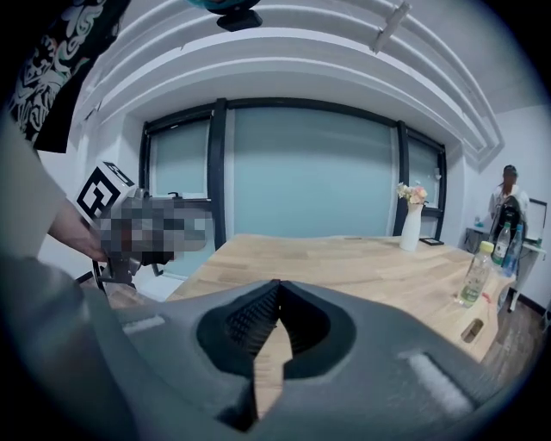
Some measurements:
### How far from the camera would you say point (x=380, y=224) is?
approximately 104.9 cm

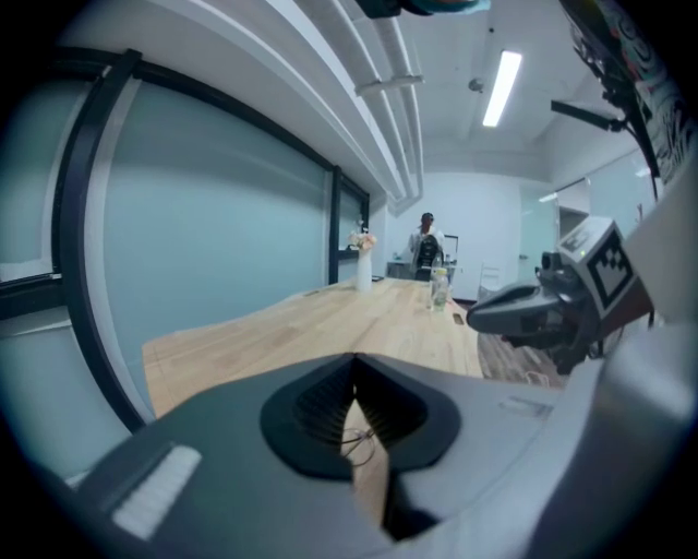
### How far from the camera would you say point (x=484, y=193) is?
approximately 246.9 cm

